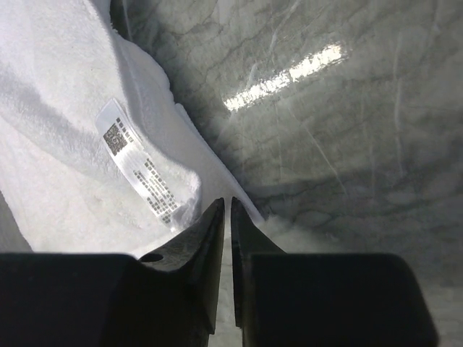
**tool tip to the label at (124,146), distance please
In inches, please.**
Around 3.1 inches, I'd say.

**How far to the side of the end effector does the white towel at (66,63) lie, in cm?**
Should be 10.6 centimeters to the left.

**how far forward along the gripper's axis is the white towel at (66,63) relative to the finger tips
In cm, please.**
8.9 centimeters.

